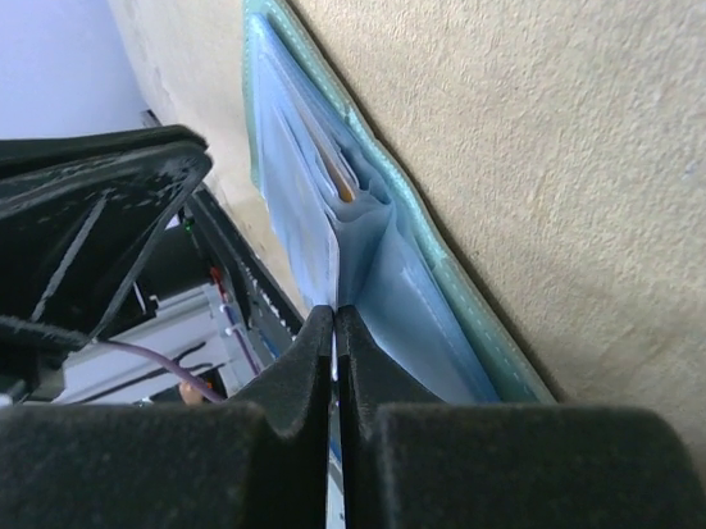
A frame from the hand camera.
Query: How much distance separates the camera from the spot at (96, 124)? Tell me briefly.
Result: The range from the camera to the spot at (96, 124) is 64 centimetres.
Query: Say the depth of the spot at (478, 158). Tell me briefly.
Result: The spot at (478, 158) lies at roughly 9 centimetres from the camera.
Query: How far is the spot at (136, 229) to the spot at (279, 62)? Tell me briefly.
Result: Between the spot at (136, 229) and the spot at (279, 62), the distance is 8 centimetres.
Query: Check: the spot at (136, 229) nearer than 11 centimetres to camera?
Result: No
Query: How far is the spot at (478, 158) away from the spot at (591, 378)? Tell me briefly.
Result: The spot at (478, 158) and the spot at (591, 378) sit about 4 centimetres from each other.
